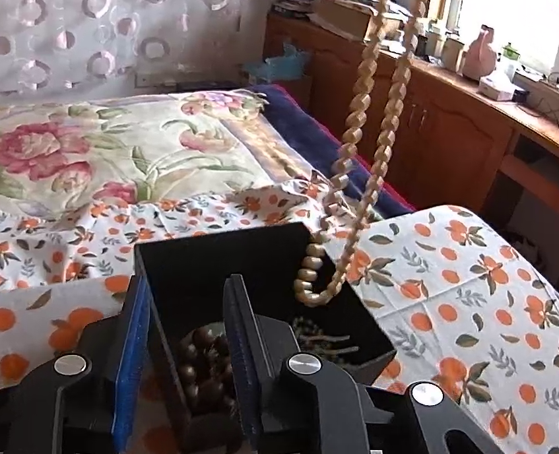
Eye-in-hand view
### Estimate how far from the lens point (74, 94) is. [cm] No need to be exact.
176

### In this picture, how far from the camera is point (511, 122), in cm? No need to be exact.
118

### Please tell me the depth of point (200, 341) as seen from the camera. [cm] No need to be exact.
23

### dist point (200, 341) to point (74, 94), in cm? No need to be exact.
195

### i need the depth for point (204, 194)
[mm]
890

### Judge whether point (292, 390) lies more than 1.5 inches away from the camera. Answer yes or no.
Yes.

